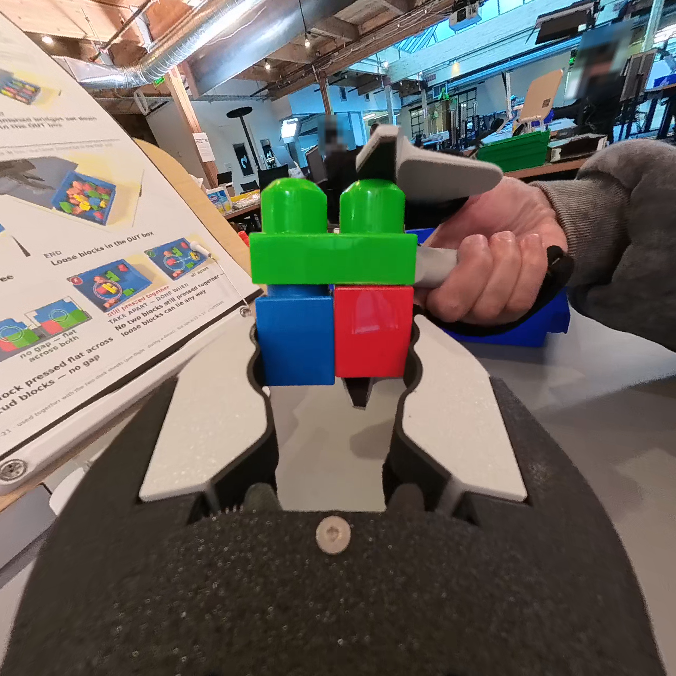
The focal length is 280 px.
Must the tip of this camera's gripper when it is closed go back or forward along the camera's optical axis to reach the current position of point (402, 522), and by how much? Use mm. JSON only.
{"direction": "back", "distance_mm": 93}

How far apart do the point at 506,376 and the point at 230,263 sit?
1.092ft

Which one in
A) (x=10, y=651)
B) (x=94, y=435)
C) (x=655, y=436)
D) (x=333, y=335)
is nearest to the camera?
(x=10, y=651)

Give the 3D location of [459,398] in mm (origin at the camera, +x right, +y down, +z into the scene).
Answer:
(35, 17, 82)

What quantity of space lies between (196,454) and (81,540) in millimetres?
22

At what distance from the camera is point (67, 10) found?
11.750ft

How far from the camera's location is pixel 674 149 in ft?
0.562

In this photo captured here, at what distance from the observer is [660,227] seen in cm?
17.5

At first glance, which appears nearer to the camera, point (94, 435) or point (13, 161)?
point (94, 435)

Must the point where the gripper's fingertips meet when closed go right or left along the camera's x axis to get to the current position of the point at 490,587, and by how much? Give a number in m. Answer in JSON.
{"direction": "right", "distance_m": 0.024}

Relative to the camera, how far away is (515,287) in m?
0.171

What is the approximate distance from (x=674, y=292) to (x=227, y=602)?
286 mm

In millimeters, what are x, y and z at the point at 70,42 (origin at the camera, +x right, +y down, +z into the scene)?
(-3942, -4346, 4175)

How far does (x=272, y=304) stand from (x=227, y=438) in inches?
2.19

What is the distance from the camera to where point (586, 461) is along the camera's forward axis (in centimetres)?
22.1

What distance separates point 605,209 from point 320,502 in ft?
0.992

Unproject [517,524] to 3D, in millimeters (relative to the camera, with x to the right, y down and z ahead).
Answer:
(34, 35, 54)

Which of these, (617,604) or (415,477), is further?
(415,477)

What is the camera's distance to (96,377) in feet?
0.702

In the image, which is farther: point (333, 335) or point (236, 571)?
point (333, 335)

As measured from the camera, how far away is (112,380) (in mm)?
218

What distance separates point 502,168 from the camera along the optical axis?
137.4 centimetres

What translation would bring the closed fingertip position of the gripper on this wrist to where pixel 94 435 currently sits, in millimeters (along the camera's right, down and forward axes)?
(-171, 78, 57)

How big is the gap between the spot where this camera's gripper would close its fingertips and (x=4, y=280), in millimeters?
247

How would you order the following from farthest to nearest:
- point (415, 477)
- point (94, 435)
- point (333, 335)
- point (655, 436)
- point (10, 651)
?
point (655, 436) → point (94, 435) → point (333, 335) → point (415, 477) → point (10, 651)

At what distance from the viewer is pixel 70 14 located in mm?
3606

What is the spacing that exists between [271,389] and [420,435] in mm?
343
